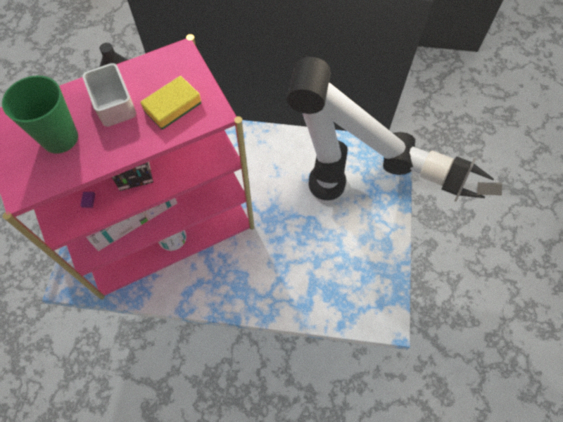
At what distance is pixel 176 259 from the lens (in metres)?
1.234

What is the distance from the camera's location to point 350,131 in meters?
1.120

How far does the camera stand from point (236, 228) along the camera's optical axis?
1270mm

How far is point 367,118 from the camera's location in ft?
3.635

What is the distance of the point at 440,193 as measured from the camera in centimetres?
222.3

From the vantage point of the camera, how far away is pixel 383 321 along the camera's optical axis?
3.875 feet

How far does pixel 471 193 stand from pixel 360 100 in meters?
0.714

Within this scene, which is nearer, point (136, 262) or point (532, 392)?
point (136, 262)

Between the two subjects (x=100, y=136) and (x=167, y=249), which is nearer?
(x=100, y=136)

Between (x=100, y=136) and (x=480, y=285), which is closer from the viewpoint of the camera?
(x=100, y=136)

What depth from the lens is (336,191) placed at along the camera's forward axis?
1.293 m

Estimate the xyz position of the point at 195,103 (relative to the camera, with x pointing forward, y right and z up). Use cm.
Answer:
(87.0, -15.0, 18.8)

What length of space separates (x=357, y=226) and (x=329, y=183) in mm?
134

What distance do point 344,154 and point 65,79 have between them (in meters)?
1.869

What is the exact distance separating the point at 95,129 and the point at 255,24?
853 millimetres

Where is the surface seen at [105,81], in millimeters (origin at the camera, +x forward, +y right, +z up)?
(889, -314, 233)

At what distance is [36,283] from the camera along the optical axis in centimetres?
204.1
